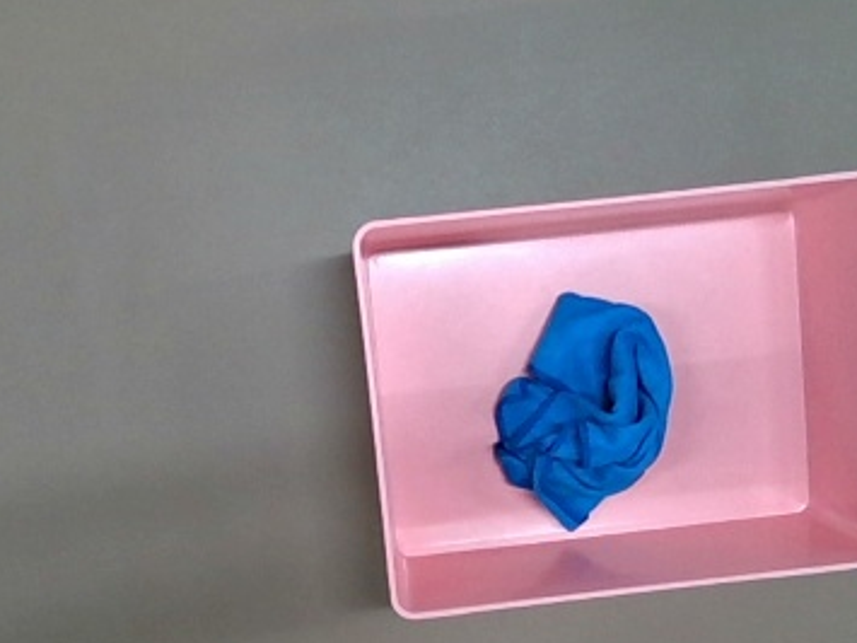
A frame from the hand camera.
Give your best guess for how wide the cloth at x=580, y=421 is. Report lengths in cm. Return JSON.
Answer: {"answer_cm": 9.9}
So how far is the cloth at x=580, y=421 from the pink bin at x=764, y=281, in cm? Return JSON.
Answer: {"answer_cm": 17.1}
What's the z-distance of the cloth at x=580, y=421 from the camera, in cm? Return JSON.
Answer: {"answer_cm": 61.8}
